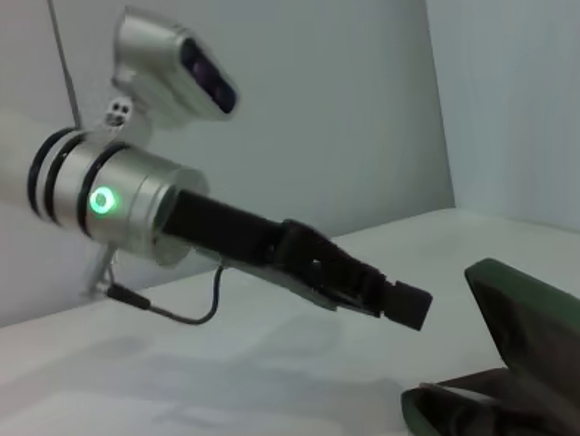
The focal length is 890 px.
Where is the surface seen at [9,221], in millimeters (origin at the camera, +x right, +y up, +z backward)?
(-233, -3, -756)

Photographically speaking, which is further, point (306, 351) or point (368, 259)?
point (368, 259)

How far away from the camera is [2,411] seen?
0.586 metres

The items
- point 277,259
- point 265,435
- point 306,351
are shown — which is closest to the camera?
point 277,259

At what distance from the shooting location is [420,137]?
0.930m

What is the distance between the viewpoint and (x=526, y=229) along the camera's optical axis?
2.710 ft

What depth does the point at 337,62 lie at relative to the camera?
0.870 m

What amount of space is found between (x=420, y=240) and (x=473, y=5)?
0.738 ft

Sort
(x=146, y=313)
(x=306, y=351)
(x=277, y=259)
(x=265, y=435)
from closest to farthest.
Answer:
(x=277, y=259) < (x=265, y=435) < (x=306, y=351) < (x=146, y=313)

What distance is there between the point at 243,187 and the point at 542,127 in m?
0.280

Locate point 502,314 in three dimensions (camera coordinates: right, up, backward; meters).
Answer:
(0.104, -0.047, -0.436)

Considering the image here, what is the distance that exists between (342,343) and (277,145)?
293 millimetres

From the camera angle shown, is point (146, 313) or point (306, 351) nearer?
point (306, 351)

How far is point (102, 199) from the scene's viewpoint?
0.415m

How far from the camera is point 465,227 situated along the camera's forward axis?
2.840ft

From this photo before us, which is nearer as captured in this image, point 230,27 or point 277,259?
point 277,259

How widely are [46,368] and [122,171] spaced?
28.3 centimetres

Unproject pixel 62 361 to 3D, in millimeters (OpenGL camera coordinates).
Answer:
(-164, -104, -659)

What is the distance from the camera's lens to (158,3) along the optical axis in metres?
0.780

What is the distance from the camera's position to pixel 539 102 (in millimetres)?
772

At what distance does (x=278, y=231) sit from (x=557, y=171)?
1.438 feet

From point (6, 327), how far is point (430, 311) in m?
0.359

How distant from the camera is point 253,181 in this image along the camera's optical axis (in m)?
0.851
